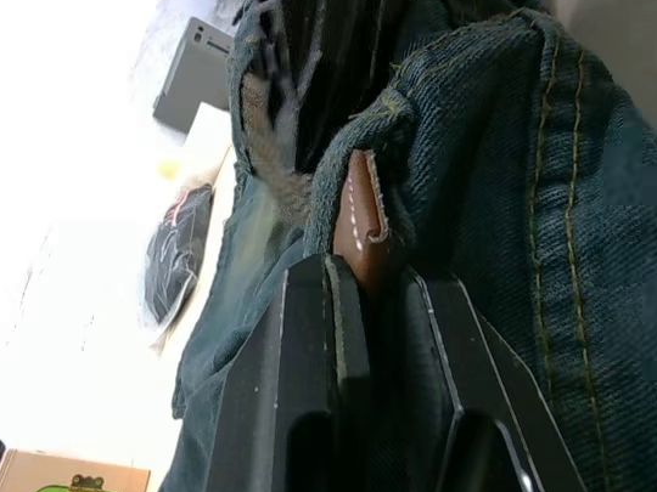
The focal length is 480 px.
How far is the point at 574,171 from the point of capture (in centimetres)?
9.9

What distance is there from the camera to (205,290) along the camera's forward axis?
0.523 m

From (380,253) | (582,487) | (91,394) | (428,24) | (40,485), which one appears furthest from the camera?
(91,394)

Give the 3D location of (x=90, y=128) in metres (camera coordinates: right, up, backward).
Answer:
(-0.379, 0.187, -0.758)

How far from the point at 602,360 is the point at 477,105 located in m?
0.056

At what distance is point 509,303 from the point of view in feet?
0.314

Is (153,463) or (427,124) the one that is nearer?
(427,124)

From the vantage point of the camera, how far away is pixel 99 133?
29.91 inches

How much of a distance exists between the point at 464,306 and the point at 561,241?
3.7 centimetres

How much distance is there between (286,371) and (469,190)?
2.39 inches

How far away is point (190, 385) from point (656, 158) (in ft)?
1.084

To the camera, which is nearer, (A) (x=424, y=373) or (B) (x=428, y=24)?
(A) (x=424, y=373)

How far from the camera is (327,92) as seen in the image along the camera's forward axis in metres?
0.119

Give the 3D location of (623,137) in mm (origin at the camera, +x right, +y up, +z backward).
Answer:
(60, 22, -98)

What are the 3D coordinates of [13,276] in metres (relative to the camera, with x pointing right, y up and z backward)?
(-0.403, -0.039, -0.603)

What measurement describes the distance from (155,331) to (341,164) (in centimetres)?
60.6

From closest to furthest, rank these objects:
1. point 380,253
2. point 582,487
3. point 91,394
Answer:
point 582,487
point 380,253
point 91,394

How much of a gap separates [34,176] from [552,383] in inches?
30.20

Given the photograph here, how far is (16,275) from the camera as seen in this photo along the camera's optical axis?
0.605 m

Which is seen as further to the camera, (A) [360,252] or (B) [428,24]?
(B) [428,24]

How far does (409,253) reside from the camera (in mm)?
83

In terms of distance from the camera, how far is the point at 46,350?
574 mm

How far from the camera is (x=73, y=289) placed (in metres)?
0.626
